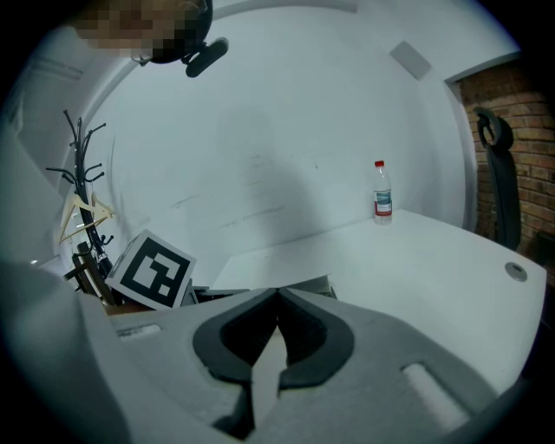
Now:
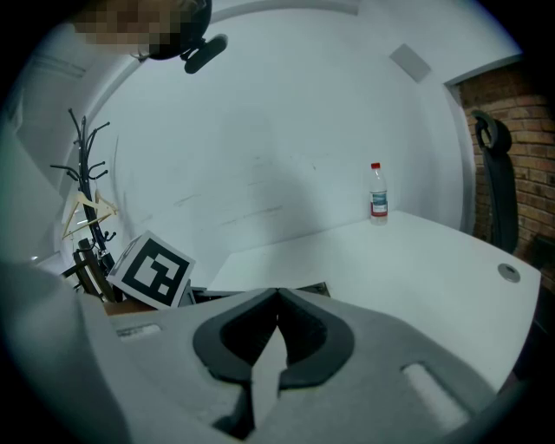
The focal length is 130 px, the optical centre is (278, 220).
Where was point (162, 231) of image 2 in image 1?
[161, 232]
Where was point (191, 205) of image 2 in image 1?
[189, 207]
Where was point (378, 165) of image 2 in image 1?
[382, 163]
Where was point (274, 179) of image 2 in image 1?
[275, 179]
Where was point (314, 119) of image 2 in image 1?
[315, 116]
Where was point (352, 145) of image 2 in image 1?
[354, 143]
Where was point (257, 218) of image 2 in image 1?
[257, 219]
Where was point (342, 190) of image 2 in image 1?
[345, 189]
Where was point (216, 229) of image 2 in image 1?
[216, 231]
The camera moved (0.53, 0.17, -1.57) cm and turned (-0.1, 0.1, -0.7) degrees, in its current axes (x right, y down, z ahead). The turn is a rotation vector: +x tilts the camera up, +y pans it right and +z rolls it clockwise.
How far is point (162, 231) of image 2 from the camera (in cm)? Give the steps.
Same point in image 1: (161, 232)
Lens distortion: too large to triangulate
Depth by eye ≈ 54.4 cm
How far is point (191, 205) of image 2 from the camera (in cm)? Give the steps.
Same point in image 1: (189, 207)
Lens distortion: too large to triangulate
Depth by eye ≈ 51.3 cm
